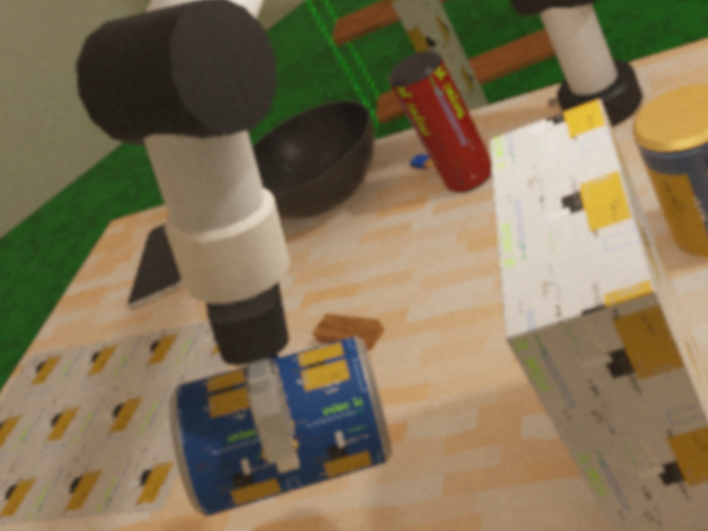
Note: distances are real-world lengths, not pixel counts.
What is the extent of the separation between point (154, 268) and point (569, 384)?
0.703m

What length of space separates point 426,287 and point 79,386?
37.5 centimetres

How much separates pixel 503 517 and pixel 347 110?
1.767 ft

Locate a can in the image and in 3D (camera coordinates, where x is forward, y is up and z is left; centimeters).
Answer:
(441, 121), at (80.4, 13.0, -7.9)

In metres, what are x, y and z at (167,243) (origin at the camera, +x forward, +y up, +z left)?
(1.056, 0.026, 0.210)

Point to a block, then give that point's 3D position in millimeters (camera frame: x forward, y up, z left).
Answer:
[347, 326], at (770, -51, 4)

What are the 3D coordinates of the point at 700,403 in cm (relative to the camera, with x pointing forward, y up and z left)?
(40.0, -6.3, -15.7)

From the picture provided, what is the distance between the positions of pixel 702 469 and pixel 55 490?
0.585 m

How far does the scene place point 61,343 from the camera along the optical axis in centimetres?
101.7

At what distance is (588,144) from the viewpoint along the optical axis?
0.457m

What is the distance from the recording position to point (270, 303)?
0.446 m

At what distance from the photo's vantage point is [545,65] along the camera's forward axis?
244.5 cm

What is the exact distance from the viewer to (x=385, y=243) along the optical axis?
859mm

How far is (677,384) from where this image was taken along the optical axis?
0.393 m

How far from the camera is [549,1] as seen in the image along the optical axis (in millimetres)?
754

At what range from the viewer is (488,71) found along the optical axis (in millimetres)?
2536
